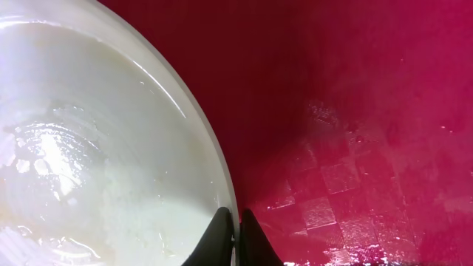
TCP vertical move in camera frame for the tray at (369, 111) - up
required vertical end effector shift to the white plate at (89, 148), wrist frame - 2 cm up
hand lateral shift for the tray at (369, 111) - 5 cm to the right
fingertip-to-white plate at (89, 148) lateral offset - 7 cm to the left
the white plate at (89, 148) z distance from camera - 11 cm
